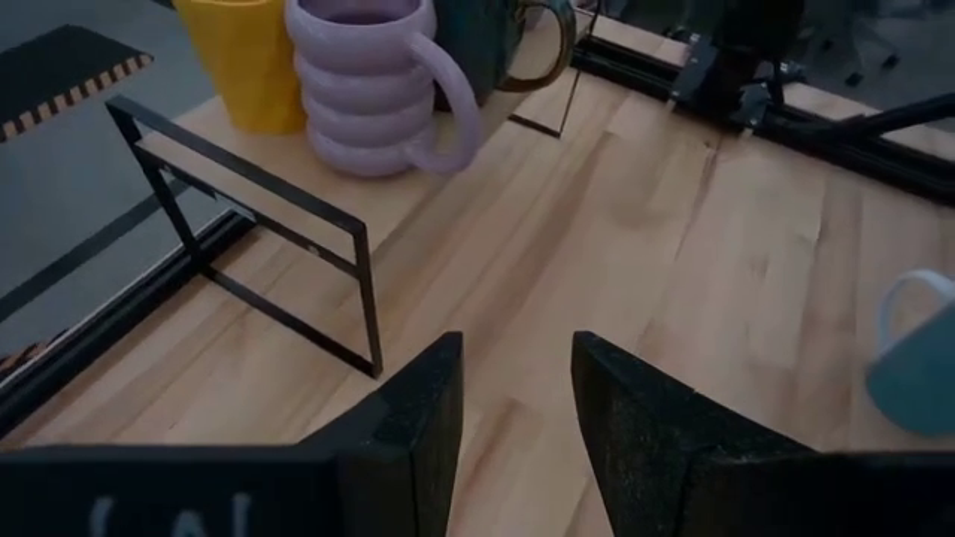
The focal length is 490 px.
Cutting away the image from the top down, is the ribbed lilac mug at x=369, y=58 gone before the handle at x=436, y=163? yes
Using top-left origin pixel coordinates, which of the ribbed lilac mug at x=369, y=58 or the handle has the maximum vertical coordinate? the handle
